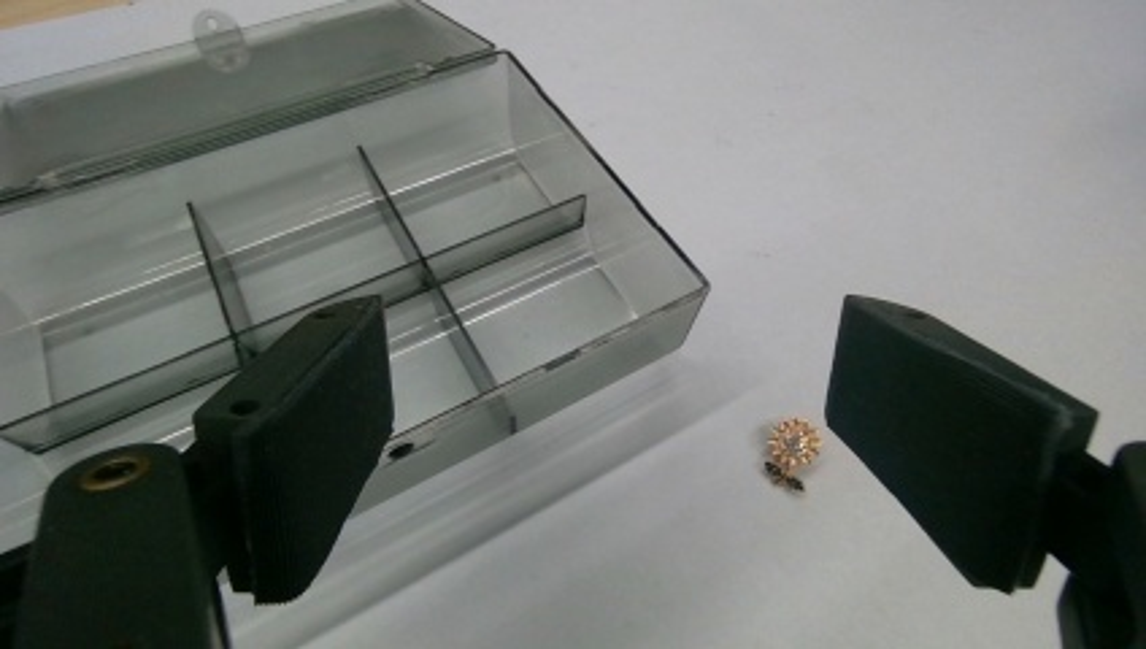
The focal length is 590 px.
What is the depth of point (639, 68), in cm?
28.1
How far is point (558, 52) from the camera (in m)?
0.285
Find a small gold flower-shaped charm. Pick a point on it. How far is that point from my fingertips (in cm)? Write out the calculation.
Where the fingertips would meet: at (623, 363), depth ≈ 11.4 cm
Small gold flower-shaped charm: at (793, 442), depth ≈ 17.6 cm
Forward = object depth - fingertip depth = 17.6 - 11.4 = 6.2 cm
Right of the fingertips ≈ 5.7 cm
Down from the fingertips ≈ 2.8 cm
Straight-line distance = √(forward² + right² + down²) = √(6.2² + 5.7² + 2.8²) = 8.9 cm
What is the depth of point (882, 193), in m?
0.246
